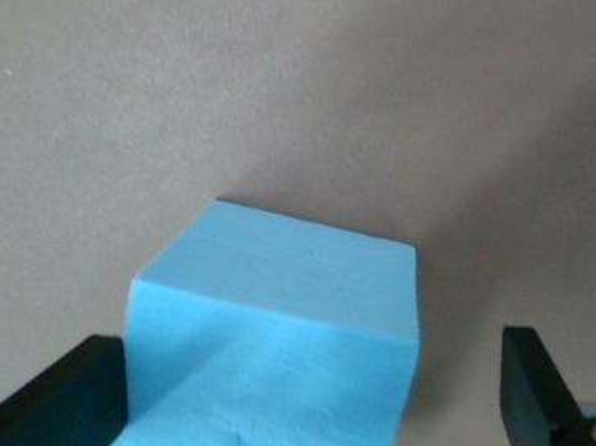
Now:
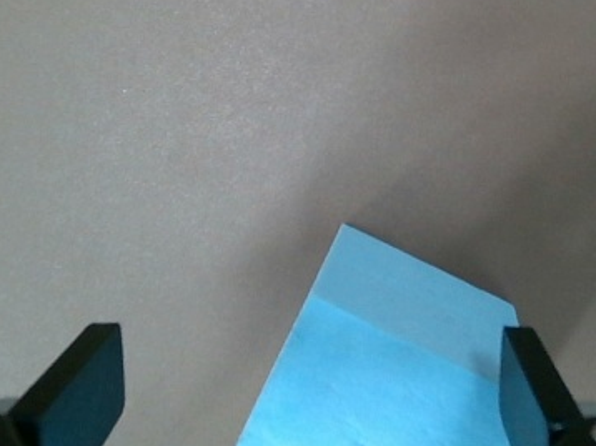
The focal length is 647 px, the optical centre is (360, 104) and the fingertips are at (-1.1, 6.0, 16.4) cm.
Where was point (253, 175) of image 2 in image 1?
[150, 175]
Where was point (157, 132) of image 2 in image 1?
[44, 120]
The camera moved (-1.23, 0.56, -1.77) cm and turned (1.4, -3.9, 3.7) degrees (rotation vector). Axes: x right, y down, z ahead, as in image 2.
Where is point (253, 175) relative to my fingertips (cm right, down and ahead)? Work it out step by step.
In image 1: (150, 175)
Lens distortion: small
Without the rotation = (150, 175) rotated by (-1.4, 3.9, -3.7) degrees = (202, 201)
Disparity in x = 202 - 253 = -51 px
Pixels from centre = 202 - 360 = -158 px
Depth = (focal length × move right - pixels from centre × move ahead) / disparity = (647 × (-1.23) - (-158) × (-1.77)) / (-51) = (-795.81 - 279.66) / (-51) = -1075.47 / (-51) = 21.1 cm
Right of the camera = (x - centre x) × depth / focal length = (253 - 360) × 21.1 / 647 = -3.5 cm
Down from the camera = (y - centre y) × depth / focal length = (175 - 104) × 21.1 / 647 = 2.3 cm
Offset = (right, down, depth) - fingertips = (-3.5, 2.3, 21.1) - (-1.1, 6.0, 16.4) = (-2.4, -3.7, 4.7) cm
Would the fingertips close on that exact spot? no
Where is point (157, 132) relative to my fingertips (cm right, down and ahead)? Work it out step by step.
In image 1: (44, 120)
Lens distortion: small
Without the rotation = (44, 120) rotated by (-1.4, 3.9, -3.7) degrees = (99, 154)
Disparity in x = 99 - 157 = -58 px
Pixels from centre = 99 - 360 = -261 px
Depth = (focal length × move right - pixels from centre × move ahead) / disparity = (647 × (-1.23) - (-261) × (-1.77)) / (-58) = (-795.81 - 461.97) / (-58) = -1257.78 / (-58) = 21.7 cm
Right of the camera = (x - centre x) × depth / focal length = (157 - 360) × 21.7 / 647 = -6.8 cm
Down from the camera = (y - centre y) × depth / focal length = (132 - 104) × 21.7 / 647 = 0.9 cm
Offset = (right, down, depth) - fingertips = (-6.8, 0.9, 21.7) - (-1.1, 6.0, 16.4) = (-5.7, -5.1, 5.3) cm
Would the fingertips close on that exact spot? no
